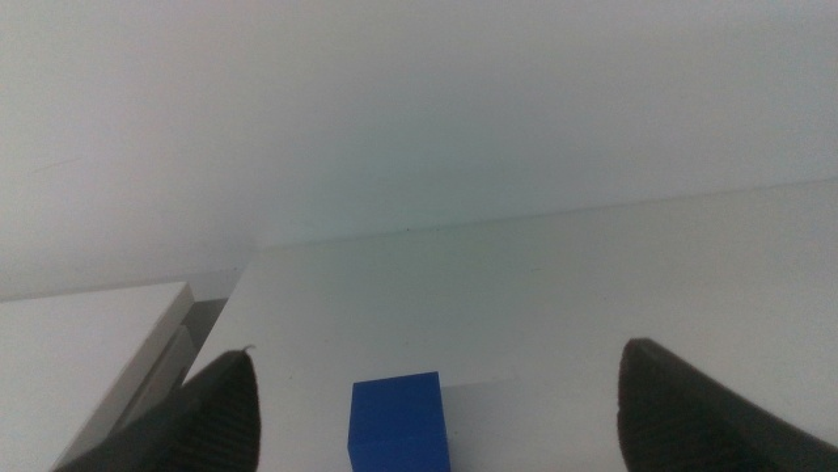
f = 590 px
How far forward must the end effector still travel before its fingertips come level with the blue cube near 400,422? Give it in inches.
About 6.0 in

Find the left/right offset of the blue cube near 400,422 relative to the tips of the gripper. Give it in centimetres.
Left by 1.5 cm

